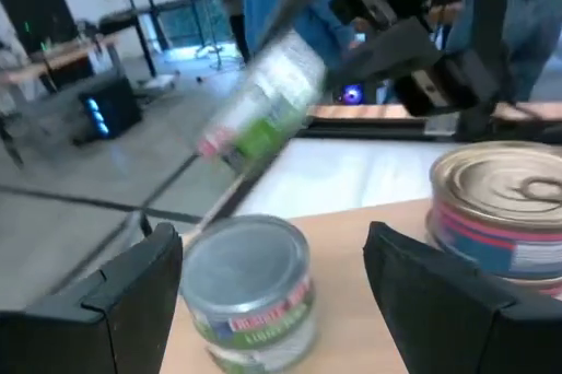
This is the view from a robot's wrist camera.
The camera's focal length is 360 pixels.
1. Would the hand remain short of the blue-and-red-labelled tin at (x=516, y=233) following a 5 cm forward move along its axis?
Yes
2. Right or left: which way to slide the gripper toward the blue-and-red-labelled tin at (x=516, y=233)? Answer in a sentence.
In this image, the blue-and-red-labelled tin at (x=516, y=233) sits on the gripper's right.
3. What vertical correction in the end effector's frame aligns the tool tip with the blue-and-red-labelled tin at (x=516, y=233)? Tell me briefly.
Move the gripper 3.4 cm down.
